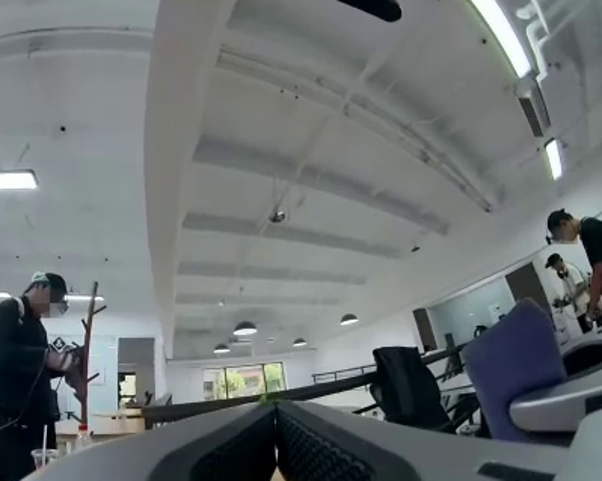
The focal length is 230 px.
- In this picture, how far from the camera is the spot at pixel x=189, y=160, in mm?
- 2613 mm
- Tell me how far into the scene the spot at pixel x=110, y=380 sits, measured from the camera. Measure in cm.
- 330.4 cm
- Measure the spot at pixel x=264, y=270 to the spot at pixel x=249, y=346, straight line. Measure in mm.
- 2714 mm
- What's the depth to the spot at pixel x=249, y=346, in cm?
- 639.0 cm
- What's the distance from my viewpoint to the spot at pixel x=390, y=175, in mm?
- 3715 mm
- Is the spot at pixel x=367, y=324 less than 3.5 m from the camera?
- no
